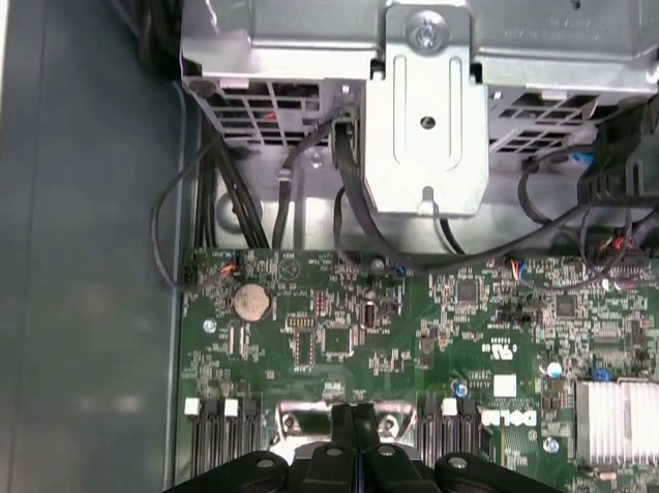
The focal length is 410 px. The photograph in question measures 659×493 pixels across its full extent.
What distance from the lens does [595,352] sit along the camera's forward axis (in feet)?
0.772

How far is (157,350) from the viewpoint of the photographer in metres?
0.206

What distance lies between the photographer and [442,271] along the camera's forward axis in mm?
228

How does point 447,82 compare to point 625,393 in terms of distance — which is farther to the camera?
point 625,393

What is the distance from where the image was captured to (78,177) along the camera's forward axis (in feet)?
0.451

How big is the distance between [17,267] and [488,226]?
0.233 metres

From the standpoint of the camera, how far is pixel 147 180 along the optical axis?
191mm

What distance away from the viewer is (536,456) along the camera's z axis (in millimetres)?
230

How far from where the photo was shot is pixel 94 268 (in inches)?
5.84

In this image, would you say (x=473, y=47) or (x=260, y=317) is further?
(x=260, y=317)

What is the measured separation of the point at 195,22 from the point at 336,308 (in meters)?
0.155

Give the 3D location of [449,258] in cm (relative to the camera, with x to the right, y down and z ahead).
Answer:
(6.9, 0.7, 23.6)

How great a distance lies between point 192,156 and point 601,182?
21.1 cm

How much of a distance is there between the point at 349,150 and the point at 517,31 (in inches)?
3.20

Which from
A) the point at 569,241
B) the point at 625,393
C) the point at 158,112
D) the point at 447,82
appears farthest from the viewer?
the point at 569,241

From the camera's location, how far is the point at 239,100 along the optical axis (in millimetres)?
186

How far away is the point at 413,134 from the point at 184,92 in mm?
143

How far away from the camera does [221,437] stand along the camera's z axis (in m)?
0.223

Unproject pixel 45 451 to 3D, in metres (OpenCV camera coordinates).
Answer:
(-0.086, 0.062, 0.122)

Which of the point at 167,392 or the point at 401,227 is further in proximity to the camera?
the point at 401,227

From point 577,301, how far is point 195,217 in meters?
0.233

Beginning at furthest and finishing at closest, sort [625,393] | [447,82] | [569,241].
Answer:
[569,241] > [625,393] > [447,82]

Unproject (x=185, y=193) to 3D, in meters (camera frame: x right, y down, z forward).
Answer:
(-0.085, -0.031, 0.241)
